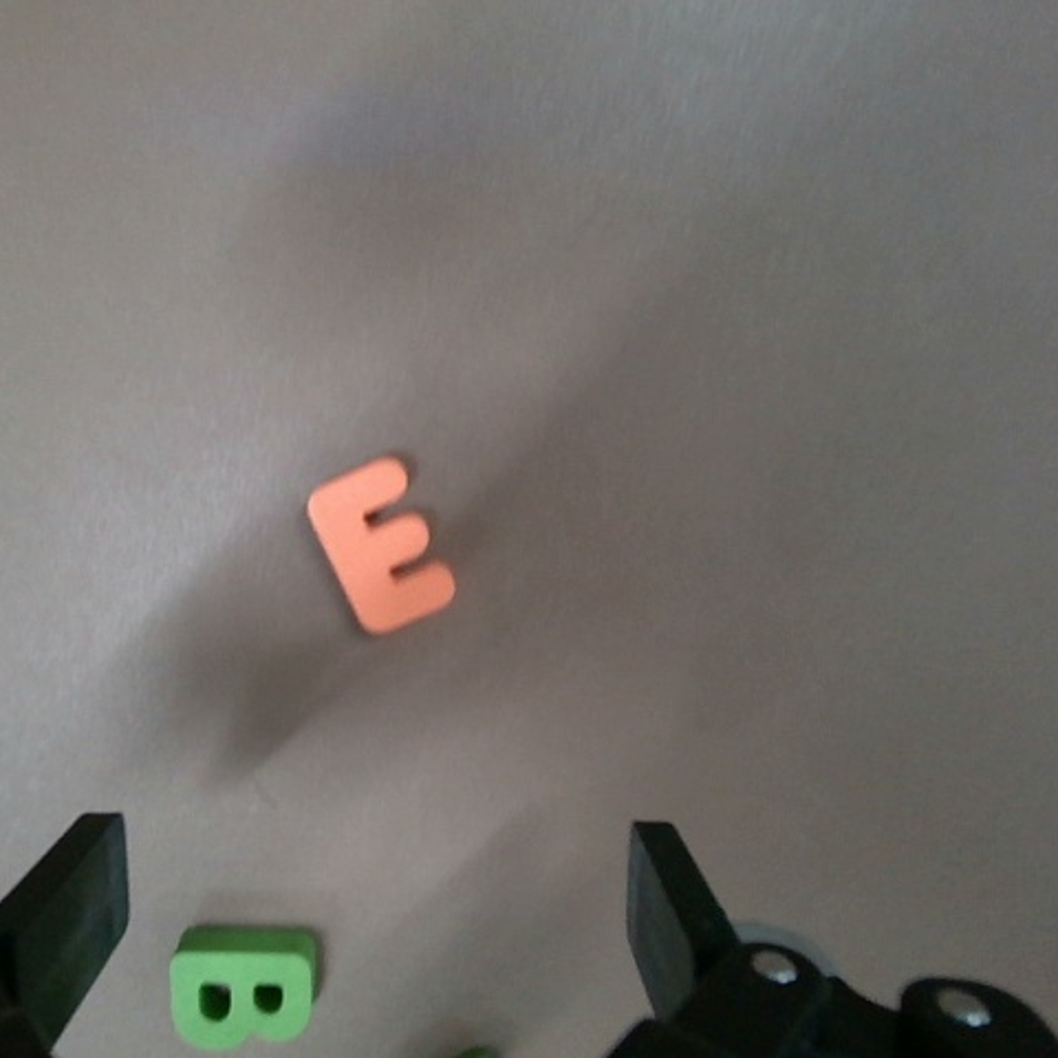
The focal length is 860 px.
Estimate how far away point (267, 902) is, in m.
0.190
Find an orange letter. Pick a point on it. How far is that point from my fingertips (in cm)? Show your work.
Where the fingertips would meet: at (378, 861), depth ≈ 16.4 cm
Orange letter: at (364, 549), depth ≈ 16.9 cm
Forward = object depth - fingertip depth = 16.9 - 16.4 = 0.5 cm
Right of the fingertips ≈ -0.3 cm
Down from the fingertips ≈ -6.0 cm
Total distance = sqrt(forward^2 + right^2 + down^2) = sqrt(0.5^2 + (-0.3)^2 + (-6.0)^2) = 6.0 cm
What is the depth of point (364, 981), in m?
0.195
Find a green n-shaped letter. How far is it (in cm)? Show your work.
Location: (241, 979)
Opposite edges: (170, 987), (316, 987)
Size in pixels = 316 - 170 = 146 px
Actual size ≈ 3.2 cm
Distance from the camera = focal length * actual size / size in pixels = 860 * 3.2 / 146 = 18.8 cm
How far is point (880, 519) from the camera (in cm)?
17.6
